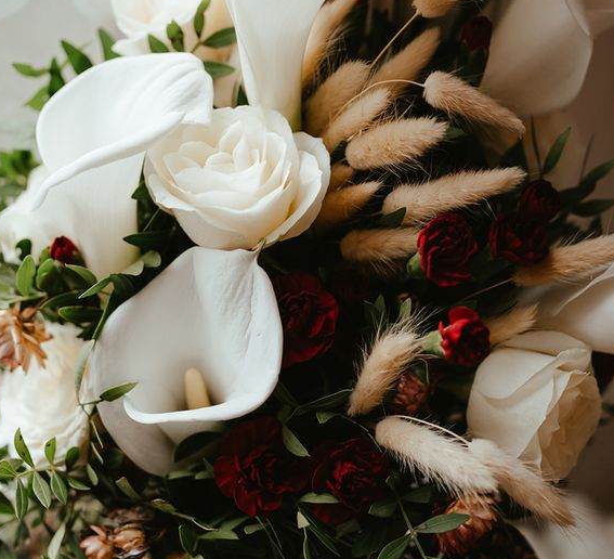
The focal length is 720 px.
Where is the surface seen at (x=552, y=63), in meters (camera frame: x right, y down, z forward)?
(0.18, -0.16, 0.53)

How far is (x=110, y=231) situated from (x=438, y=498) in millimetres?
276

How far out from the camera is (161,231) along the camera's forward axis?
0.49m

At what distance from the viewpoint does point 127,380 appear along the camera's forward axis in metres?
0.46

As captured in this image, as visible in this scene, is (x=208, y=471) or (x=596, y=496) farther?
(x=596, y=496)

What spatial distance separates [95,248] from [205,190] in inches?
4.1

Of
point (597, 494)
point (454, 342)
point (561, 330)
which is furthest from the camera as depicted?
point (597, 494)

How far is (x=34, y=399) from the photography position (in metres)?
0.50

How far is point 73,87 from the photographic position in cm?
43

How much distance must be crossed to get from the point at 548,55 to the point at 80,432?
42 centimetres

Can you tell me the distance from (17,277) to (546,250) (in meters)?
0.34

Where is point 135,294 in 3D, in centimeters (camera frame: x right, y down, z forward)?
(-11, 1, 46)

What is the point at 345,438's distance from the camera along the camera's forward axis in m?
0.47

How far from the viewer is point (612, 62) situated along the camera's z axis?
772 mm

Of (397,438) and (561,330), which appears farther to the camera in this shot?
(561,330)

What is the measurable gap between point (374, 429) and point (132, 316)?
17cm

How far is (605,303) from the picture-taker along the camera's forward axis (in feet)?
1.55

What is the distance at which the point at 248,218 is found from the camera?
418 millimetres

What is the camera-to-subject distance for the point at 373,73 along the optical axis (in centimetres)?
50

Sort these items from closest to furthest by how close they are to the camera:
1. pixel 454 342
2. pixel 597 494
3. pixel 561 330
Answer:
pixel 454 342 → pixel 561 330 → pixel 597 494

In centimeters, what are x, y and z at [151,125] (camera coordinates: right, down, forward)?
(-9, -9, 40)

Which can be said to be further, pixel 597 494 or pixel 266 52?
pixel 597 494

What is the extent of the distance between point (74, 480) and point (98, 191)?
0.19 meters
